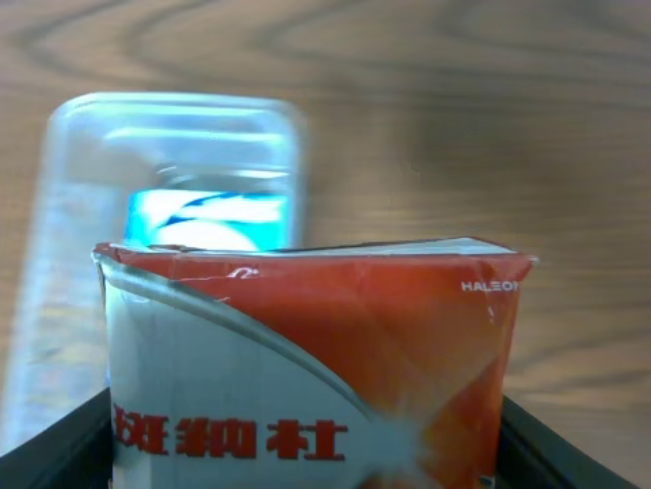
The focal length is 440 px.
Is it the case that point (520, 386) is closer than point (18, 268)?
Yes

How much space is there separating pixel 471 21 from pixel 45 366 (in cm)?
35.0

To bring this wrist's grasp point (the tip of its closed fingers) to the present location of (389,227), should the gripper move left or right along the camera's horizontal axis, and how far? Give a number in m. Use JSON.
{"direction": "right", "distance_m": 0.049}

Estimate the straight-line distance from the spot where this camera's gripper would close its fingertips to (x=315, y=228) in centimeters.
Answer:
22.0

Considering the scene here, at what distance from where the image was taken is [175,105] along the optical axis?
8.78 inches

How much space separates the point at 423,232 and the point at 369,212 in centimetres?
3.9

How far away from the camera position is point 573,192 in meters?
0.300

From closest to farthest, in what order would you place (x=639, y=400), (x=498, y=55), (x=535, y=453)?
(x=535, y=453) → (x=639, y=400) → (x=498, y=55)

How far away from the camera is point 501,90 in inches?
12.24

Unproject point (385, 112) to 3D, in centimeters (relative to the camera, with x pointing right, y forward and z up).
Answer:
(4.3, 31.5, 9.4)

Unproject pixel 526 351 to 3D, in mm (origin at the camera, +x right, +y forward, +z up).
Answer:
(130, 291, -69)

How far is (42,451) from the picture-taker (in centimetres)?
5.8

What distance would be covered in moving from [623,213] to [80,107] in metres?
0.335

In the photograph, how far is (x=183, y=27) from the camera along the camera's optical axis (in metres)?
0.334

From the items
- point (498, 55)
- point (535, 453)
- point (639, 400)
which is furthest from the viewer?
point (498, 55)

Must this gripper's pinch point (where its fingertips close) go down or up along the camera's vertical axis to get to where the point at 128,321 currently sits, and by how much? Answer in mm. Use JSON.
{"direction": "up", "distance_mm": 23}

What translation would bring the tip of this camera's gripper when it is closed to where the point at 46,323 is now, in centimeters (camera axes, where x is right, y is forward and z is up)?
(-14.2, 12.8, -0.7)

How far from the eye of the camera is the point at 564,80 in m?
0.308

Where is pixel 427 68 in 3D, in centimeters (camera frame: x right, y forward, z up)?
(7.3, 31.6, 12.5)

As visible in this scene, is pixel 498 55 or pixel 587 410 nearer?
pixel 587 410

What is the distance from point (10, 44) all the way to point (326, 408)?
1.393ft

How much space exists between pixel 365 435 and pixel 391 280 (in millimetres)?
24

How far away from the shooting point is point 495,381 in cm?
6.8

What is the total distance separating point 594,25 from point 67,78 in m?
0.393

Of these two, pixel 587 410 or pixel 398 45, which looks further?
pixel 398 45

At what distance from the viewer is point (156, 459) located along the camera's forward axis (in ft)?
0.215

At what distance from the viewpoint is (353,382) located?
0.216 feet
